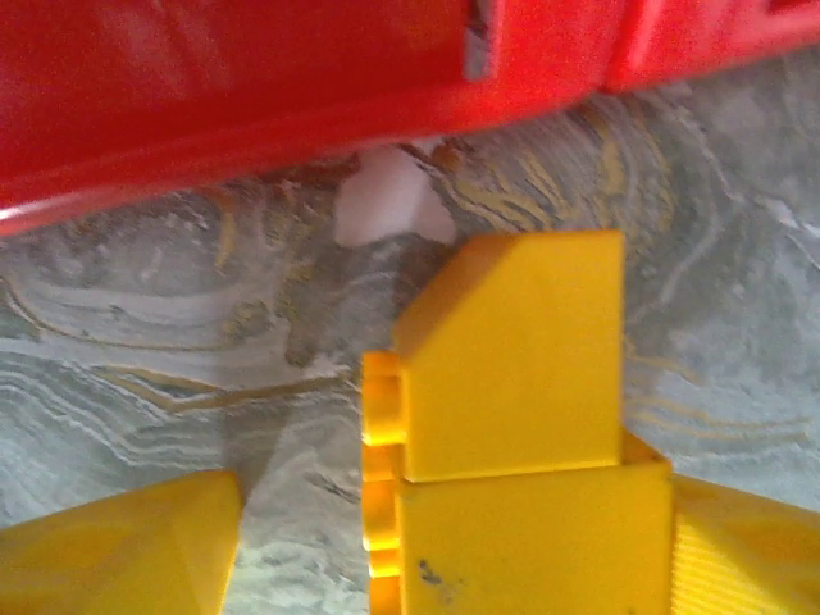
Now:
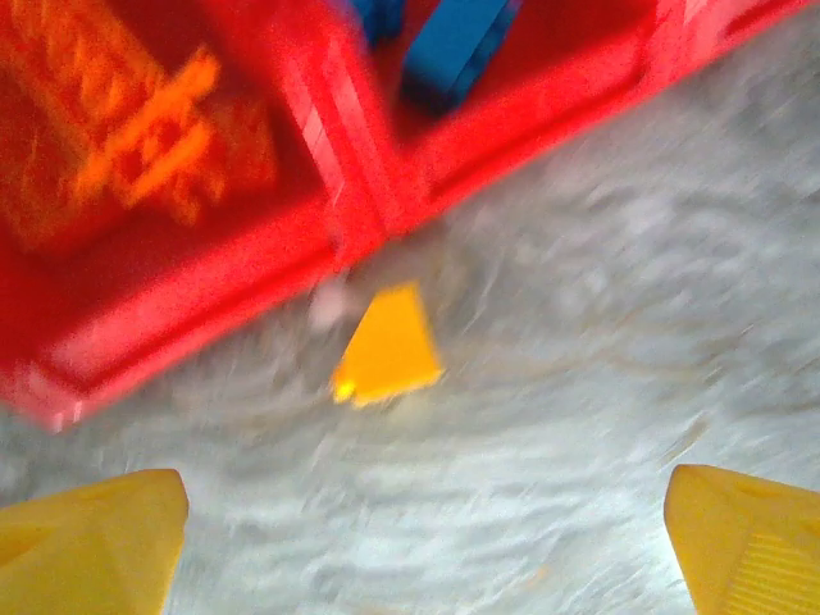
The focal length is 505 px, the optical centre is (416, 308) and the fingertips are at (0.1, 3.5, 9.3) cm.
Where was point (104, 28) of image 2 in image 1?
out of view
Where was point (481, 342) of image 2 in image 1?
[640, 357]
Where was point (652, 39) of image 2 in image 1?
out of view
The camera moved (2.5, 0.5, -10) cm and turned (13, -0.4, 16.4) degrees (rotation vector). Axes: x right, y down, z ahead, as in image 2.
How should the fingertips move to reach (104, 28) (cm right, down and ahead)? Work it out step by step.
Same point in image 1: out of view, so can't triangulate
Estimated depth: about 15.4 cm
Right of the camera: about -9.7 cm
Down from the camera: about -8.7 cm
From the fingertips = (right, down, depth) - fingertips = (-9.7, -8.7, 15.4) - (0.1, 3.5, 9.3) = (-9.8, -12.2, 6.1) cm
Between the fingers? no
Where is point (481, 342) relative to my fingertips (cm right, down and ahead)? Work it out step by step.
Same point in image 1: (640, 357)
Lens distortion: small
With the camera's turn undone = (640, 357) rotated by (-13, 0.4, -16.4) degrees = (674, 406)
Parallax in x = 674 - 481 = 193 px
Pixels from centre = 674 - 416 = 258 px
Depth = (focal length * move right - pixels from centre * move ahead) / parallax = (505 * 2.5 - 258 * (-10)) / 193 = (1262.5 - (-2580)) / 193 = 3842.5 / 193 = 19.9 cm
Right of the camera = (x - centre x) * depth / focal length = (481 - 416) * 19.9 / 505 = 2.6 cm
Down from the camera = (y - centre y) * depth / focal length = (342 - 308) * 19.9 / 505 = 1.3 cm
From the fingertips = (right, down, depth) - fingertips = (2.6, 1.3, 19.9) - (0.1, 3.5, 9.3) = (2.5, -2.2, 10.6) cm
Between the fingers? no
